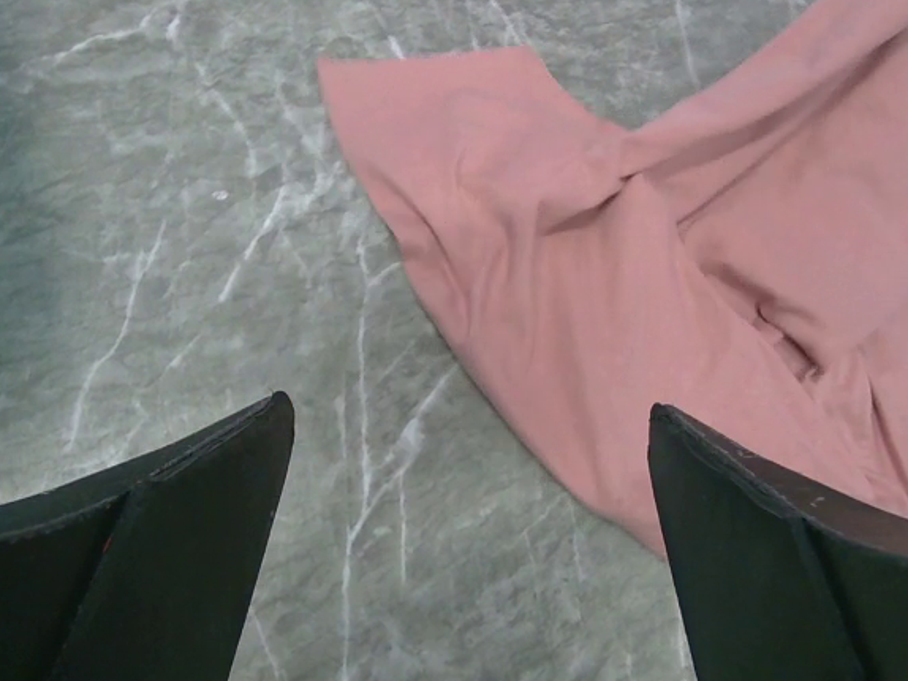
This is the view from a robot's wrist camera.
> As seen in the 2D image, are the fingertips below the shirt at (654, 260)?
Yes.
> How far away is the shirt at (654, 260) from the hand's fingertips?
30.8 cm.
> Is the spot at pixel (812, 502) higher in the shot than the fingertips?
No.
